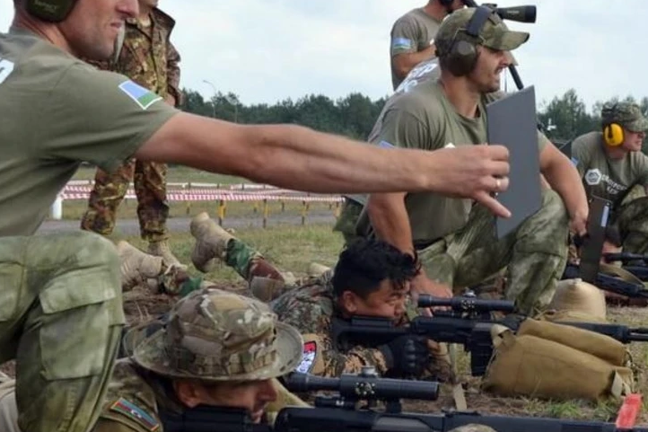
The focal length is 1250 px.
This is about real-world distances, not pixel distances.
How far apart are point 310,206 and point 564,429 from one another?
900 inches

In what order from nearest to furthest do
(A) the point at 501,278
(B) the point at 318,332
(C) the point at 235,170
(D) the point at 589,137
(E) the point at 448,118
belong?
(C) the point at 235,170, (B) the point at 318,332, (E) the point at 448,118, (A) the point at 501,278, (D) the point at 589,137

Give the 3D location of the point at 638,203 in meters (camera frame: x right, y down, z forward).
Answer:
(2.70, -0.11, 10.67)

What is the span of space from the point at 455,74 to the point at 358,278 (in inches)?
69.2

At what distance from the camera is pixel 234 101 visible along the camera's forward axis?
38147mm

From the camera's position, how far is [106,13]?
373 cm

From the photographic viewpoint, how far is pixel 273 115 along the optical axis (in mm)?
45275

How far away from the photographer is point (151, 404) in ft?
13.1

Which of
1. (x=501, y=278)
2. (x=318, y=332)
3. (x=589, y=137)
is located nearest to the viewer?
(x=318, y=332)

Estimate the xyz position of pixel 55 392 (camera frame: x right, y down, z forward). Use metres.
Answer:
(-0.70, 0.46, 3.31)

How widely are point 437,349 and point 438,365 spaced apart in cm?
9

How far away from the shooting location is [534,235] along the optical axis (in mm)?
7340

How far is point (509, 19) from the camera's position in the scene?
804cm

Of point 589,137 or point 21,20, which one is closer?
point 21,20

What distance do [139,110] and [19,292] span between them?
1.87ft

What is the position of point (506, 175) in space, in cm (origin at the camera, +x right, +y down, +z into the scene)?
(51, -11, 351)

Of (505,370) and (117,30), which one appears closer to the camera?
(117,30)

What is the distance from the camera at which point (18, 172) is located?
11.4ft

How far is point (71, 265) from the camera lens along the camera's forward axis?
131 inches

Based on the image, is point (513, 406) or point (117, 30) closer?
point (117, 30)

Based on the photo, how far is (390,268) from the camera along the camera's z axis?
229 inches

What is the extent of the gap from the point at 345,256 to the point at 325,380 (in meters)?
1.62

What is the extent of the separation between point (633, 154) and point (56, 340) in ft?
26.9
